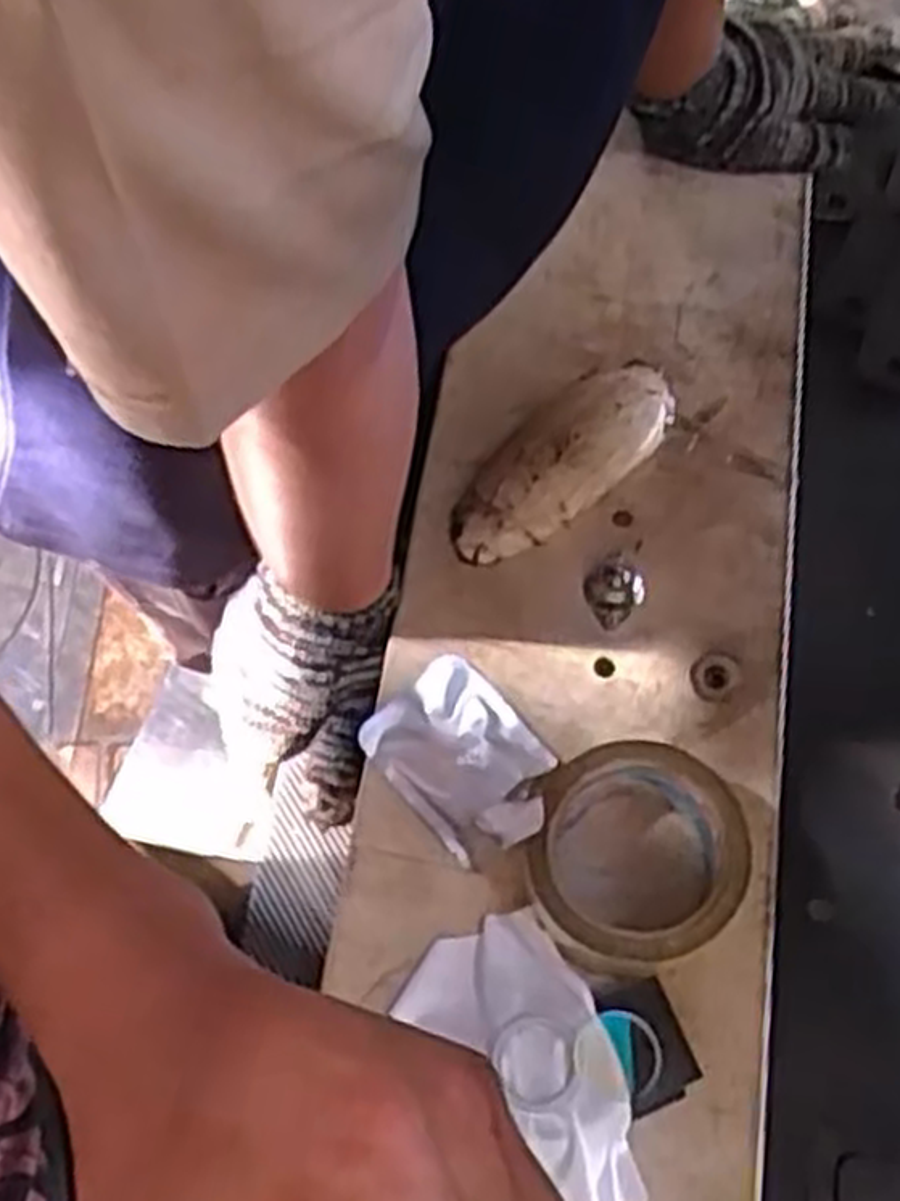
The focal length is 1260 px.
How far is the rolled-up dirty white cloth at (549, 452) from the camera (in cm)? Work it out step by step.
Opposite edges: (454, 549), (664, 375)
True span: about 15.0 cm
Span in the image = sqrt((664 - 454)^2 + (549 - 375)^2) = 273 px
Depth = focal length * true span / span in the image = 1260 * 15.0 / 273 = 69.2 cm
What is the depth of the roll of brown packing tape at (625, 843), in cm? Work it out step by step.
Opposite edges: (635, 739), (635, 977)
True span: about 11.1 cm
Span in the image = 977 - 739 = 238 px
Depth = focal length * true span / span in the image = 1260 * 11.1 / 238 = 58.8 cm
